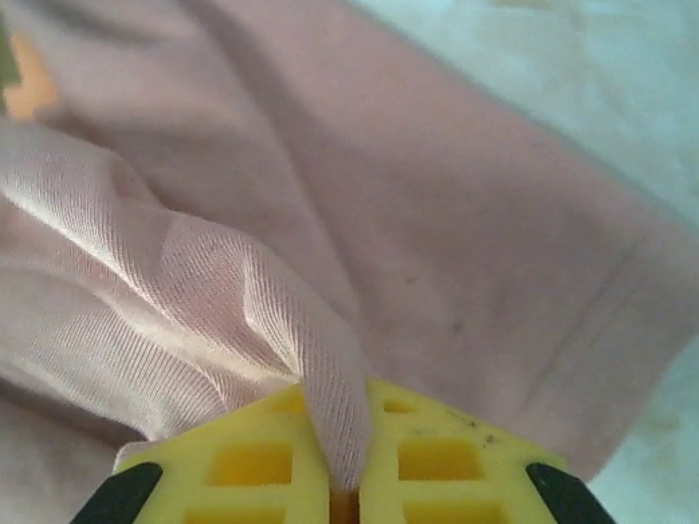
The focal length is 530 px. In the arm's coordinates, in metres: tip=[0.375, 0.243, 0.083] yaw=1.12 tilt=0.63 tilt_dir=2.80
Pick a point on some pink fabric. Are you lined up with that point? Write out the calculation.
Pink fabric: pixel (264, 199)
Spot straight below the gripper: (363, 362)
Offset right in the picture ≈ -0.029 m
Offset up in the picture ≈ 0.050 m
Picture right, in the arm's axes = (cos(yaw), sin(yaw)) = (cos(1.12), sin(1.12)) = (0.436, 0.900)
Picture up, in the arm's axes = (-sin(yaw), cos(yaw)) = (-0.900, 0.436)
Move = offset right * picture right + offset up * picture up = -0.029 * (0.436, 0.900) + 0.050 * (-0.900, 0.436) = (-0.058, -0.004) m
Goal = tip + move = (0.375, 0.243) + (-0.058, -0.004) = (0.317, 0.239) m
Distance to move = sqrt((-0.058)^2 + (-0.004)^2) = 0.058 m
Lined up (within 0.02 m)? 0.058 >= 0.02, so no
